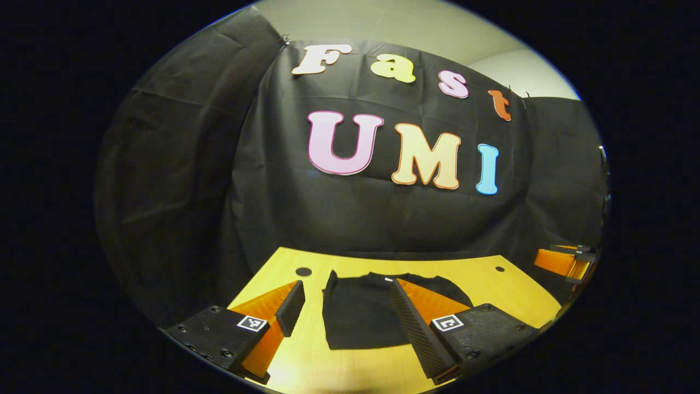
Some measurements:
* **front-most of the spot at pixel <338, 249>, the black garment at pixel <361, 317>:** The black garment at pixel <361, 317>.
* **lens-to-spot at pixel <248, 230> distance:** 71.2 centimeters.
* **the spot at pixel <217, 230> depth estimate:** 55.6 centimeters.
